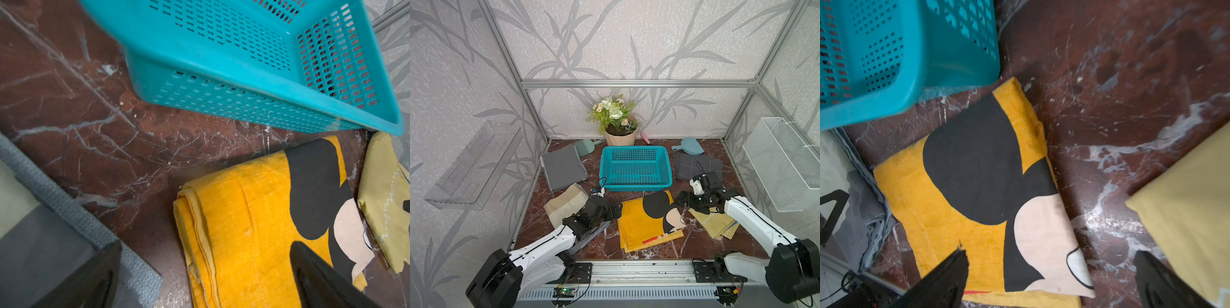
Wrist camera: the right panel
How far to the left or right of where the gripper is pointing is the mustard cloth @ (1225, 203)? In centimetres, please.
That's 11.9 centimetres right.

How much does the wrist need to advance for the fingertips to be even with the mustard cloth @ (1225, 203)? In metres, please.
0.033 metres.

